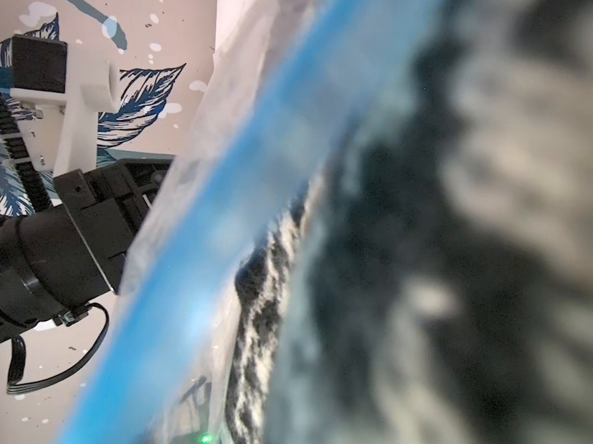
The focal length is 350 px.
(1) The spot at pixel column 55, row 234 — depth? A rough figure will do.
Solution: 19 cm
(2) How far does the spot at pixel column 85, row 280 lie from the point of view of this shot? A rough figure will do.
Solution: 20 cm
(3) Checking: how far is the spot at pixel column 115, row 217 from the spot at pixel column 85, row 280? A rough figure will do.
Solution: 4 cm
